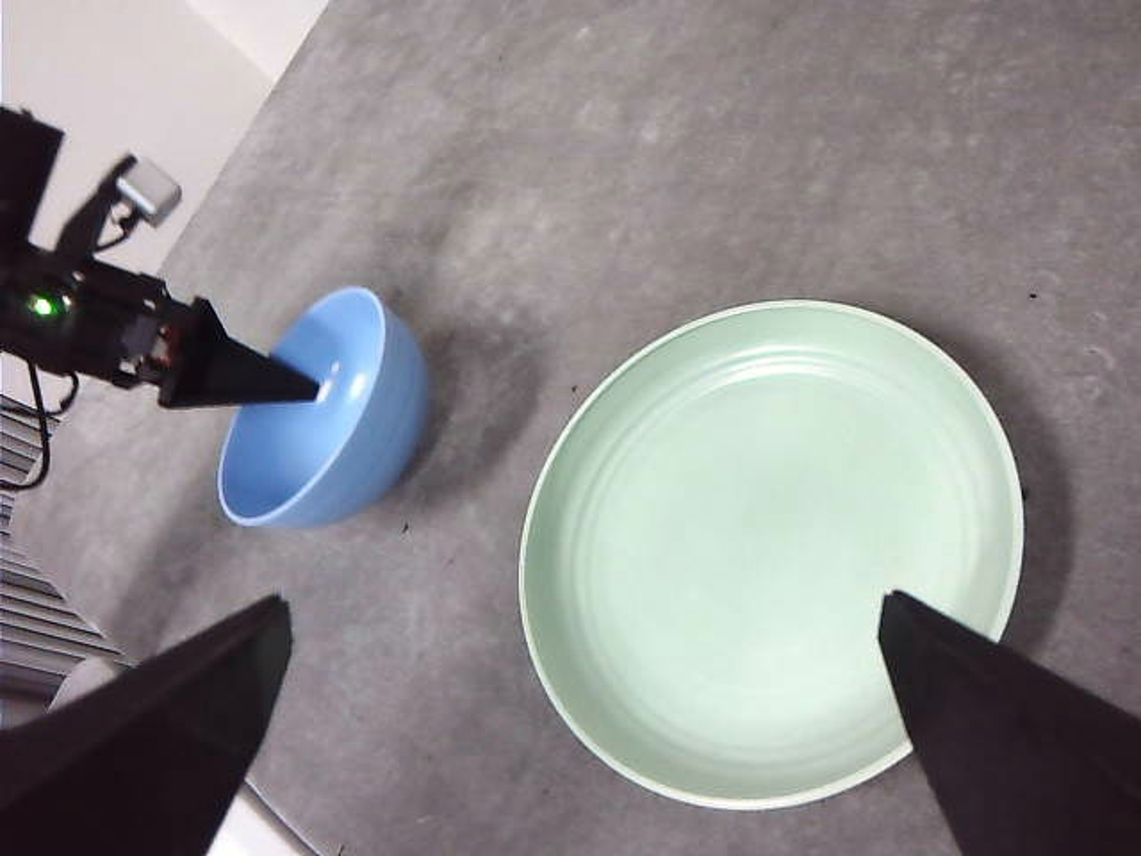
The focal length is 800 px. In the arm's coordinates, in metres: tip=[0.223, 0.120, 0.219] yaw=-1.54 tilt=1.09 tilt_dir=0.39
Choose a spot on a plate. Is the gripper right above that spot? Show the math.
Plate: at (776, 553)
Spot straight below the gripper: (925, 813)
Gap right in the picture ~ -0.032 m
Gap up in the picture ~ 0.094 m
Picture right, in the arm's axes = (cos(yaw), sin(yaw)) = (cos(-1.54), sin(-1.54)) = (0.031, -1.000)
Picture up, in the arm's axes = (-sin(yaw), cos(yaw)) = (1.000, 0.031)
Move = gap right * picture right + gap up * picture up = -0.032 * (0.031, -1.000) + 0.094 * (1.000, 0.031) = (0.093, 0.035) m
Goal = tip + move = (0.223, 0.120) + (0.093, 0.035) = (0.316, 0.155) m
Distance to move = sqrt(0.093**2 + 0.035**2) = 0.099 m
Lined up (within 0.02 m)? 0.099 >= 0.02, so no
